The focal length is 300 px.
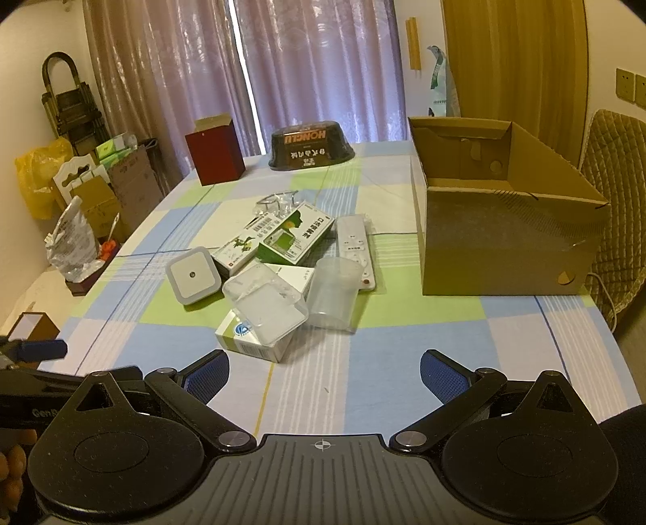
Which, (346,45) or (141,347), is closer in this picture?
(141,347)

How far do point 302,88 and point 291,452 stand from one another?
1681mm

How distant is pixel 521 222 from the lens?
238mm

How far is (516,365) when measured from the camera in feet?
0.773

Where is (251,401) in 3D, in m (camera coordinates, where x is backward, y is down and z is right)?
(-0.258, 0.112, -0.065)

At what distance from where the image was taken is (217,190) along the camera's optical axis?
65.7 centimetres

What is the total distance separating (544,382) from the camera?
0.068 m

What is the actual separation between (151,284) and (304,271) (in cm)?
26.1

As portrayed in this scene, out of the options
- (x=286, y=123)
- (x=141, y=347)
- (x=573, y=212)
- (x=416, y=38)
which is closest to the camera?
(x=573, y=212)

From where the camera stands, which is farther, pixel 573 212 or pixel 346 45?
pixel 346 45

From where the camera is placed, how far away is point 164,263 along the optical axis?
46.5 cm

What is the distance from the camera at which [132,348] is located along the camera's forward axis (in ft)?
1.067

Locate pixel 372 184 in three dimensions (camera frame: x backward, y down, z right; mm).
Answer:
(-557, -184, 96)

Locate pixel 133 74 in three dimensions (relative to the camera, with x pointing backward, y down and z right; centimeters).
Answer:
(-125.9, -126.4, -115.8)

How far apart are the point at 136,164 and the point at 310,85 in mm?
975

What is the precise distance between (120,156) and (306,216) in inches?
47.99

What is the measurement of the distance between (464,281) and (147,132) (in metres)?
2.036

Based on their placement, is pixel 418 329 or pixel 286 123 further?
pixel 286 123

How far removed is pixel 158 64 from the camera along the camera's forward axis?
47.31 inches

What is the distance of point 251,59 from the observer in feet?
4.080

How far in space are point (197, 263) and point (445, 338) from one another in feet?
0.998

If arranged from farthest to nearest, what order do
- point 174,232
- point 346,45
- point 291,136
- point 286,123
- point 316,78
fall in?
point 286,123 > point 316,78 > point 346,45 > point 291,136 > point 174,232

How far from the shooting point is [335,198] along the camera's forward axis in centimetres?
53.5
